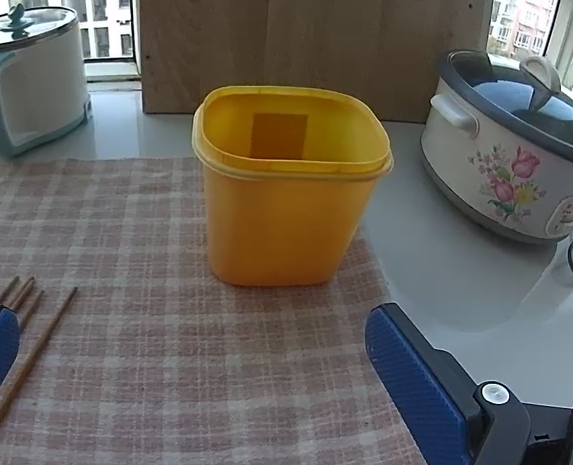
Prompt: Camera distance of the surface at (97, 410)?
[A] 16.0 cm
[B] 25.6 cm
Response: B

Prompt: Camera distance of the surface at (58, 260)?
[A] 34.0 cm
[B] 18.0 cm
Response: A

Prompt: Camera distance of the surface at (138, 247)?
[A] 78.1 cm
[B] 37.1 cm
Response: B

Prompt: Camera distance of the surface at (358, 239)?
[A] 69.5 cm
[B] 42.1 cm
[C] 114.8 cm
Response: B

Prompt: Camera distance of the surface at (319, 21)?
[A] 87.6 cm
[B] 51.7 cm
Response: B

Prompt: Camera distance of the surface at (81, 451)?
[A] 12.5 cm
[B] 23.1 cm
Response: B

